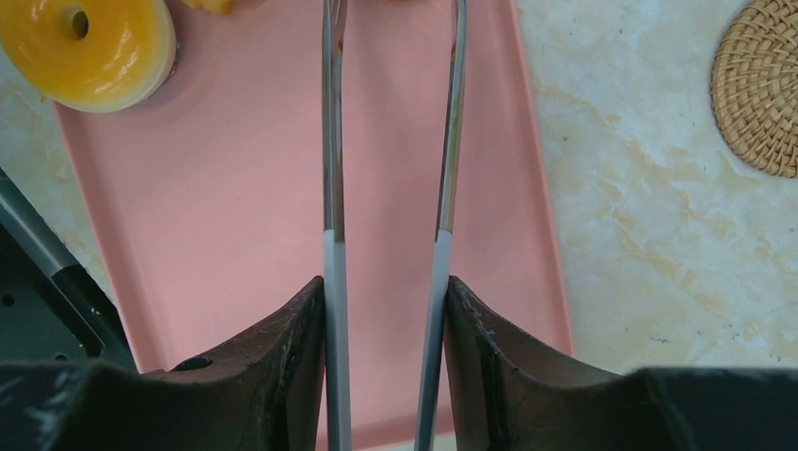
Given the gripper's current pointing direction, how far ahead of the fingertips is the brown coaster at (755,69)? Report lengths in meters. ~0.103m
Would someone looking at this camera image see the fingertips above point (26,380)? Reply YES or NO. YES
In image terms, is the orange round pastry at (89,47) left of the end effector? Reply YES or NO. YES
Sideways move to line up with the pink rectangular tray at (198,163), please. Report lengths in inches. 3.8in left
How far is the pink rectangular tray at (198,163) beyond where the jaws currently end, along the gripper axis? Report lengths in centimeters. ~7.5cm
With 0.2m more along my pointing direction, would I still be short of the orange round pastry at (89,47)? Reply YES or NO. NO
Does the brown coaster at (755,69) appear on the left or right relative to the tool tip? right
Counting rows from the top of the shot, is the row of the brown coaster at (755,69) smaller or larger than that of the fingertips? smaller
